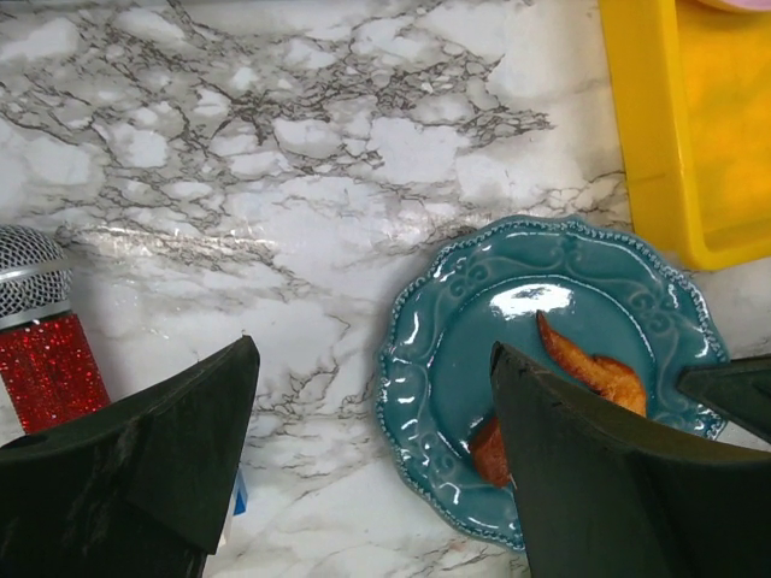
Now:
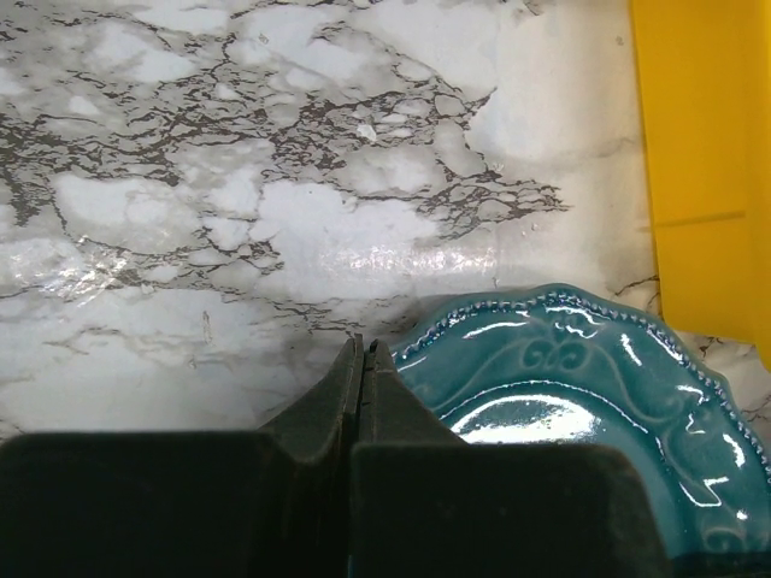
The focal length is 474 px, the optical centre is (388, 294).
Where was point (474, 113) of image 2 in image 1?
[490, 71]
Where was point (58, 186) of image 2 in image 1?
[275, 124]
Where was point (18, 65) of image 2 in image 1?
[255, 66]
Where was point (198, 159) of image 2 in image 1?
[338, 107]
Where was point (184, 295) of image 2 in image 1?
[334, 180]
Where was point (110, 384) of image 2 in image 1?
[301, 225]
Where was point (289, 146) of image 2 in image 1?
[385, 98]
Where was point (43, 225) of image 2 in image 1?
[269, 145]
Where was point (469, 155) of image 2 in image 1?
[488, 97]
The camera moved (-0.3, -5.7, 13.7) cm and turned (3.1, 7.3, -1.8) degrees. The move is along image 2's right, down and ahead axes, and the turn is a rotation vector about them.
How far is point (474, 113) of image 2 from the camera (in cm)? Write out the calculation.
Same point in image 1: (490, 71)
Lens distortion: small
With the camera's turn undone = (490, 71) rotated by (-3.1, -7.3, 1.8) degrees = (433, 108)
Disparity in x = 433 − 474 = -41 px
Pixels from centre = 433 − 388 = 45 px
Depth = (focal length × move right − pixels from centre × move ahead) ÷ disparity = (474 × (-0.3) − 45 × 13.7) ÷ (-41) = (-142.2 − 616.5) ÷ (-41) = -758.7 ÷ (-41) = 18.5 cm
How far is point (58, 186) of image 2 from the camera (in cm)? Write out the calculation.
Same point in image 1: (275, 124)
Lens distortion: small
With the camera's turn undone = (275, 124) rotated by (-3.1, -7.3, 1.8) degrees = (217, 142)
Disparity in x = 217 − 58 = 159 px
Pixels from centre = 217 − 388 = -171 px
Depth = (focal length × move right − pixels from centre × move ahead) ÷ disparity = (474 × (-0.3) − (-171) × 13.7) ÷ 159 = (-142.2 − (-2342.7)) ÷ 159 = 2200.5 ÷ 159 = 13.8 cm
